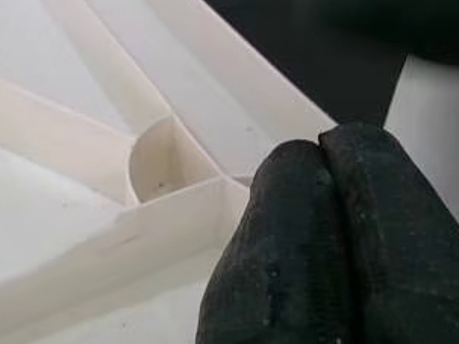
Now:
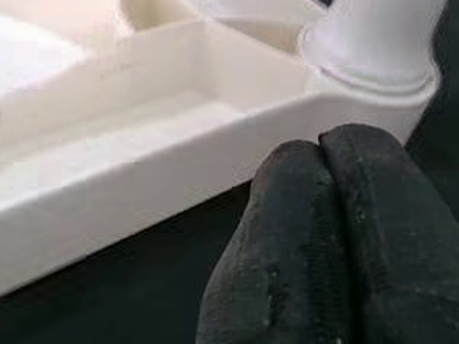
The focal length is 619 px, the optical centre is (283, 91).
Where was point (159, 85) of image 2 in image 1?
[173, 252]
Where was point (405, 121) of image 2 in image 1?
hidden
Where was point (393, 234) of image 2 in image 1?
on the gripper
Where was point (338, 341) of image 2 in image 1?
on the gripper
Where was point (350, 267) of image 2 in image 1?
on the gripper
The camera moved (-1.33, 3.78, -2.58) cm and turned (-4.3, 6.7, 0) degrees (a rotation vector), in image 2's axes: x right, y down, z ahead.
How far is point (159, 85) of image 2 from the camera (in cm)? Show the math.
In image 1: (173, 252)
Lens distortion: small
With the camera's turn undone = (173, 252) rotated by (4.3, -6.7, 0) degrees = (99, 207)
Disparity in y = 207 - 85 = 122 px
Pixels from centre = 207 - 91 = 116 px
Depth = (focal length * move down - pixels from centre * move ahead) / disparity = (619 * 3.78 - 116 * (-2.58)) / 122 = (2339.82 - (-299.28)) / 122 = 2639.1 / 122 = 21.6 cm
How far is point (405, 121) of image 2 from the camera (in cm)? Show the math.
In image 1: hidden, so can't triangulate
Depth: about 21.9 cm
